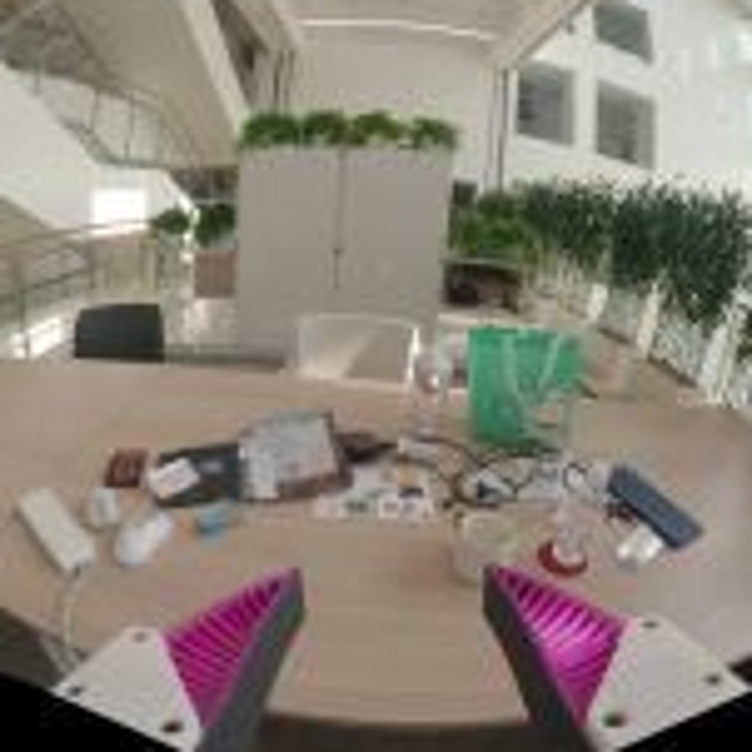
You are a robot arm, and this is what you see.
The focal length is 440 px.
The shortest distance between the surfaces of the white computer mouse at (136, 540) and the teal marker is 4.3cm.
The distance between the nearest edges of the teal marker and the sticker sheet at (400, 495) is 12.7cm.
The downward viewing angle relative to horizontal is 21°.
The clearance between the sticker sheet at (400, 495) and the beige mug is 4.5cm.
